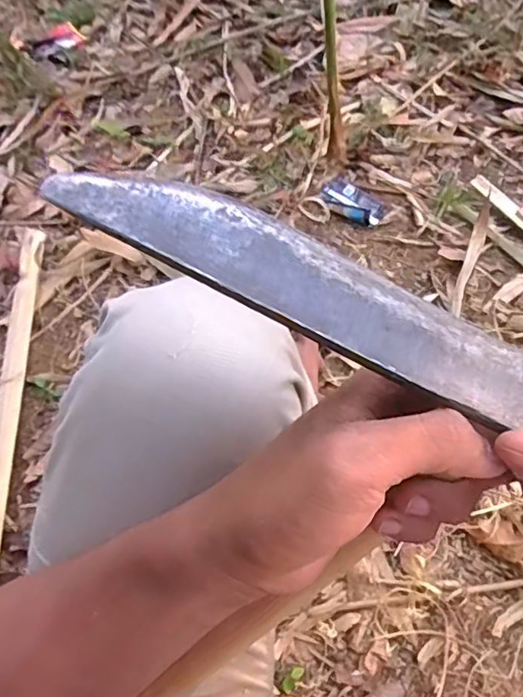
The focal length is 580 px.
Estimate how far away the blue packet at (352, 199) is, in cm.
85.1
